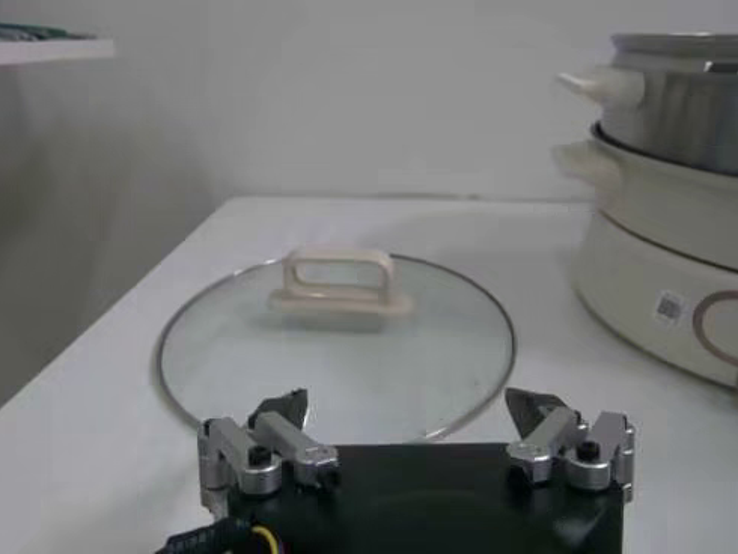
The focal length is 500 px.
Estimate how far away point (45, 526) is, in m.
0.252
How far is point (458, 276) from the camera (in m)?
0.491
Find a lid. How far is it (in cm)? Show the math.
Position in the image: (369, 327)
Edge pixels: (158, 347), (514, 347)
Apparent size = 514 − 158 = 356 px
True size ≈ 27.8 cm
Distance from the camera = focal length × true size ÷ apparent size = 500 × 27.8 ÷ 356 = 39.0 cm
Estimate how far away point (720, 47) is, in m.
0.275
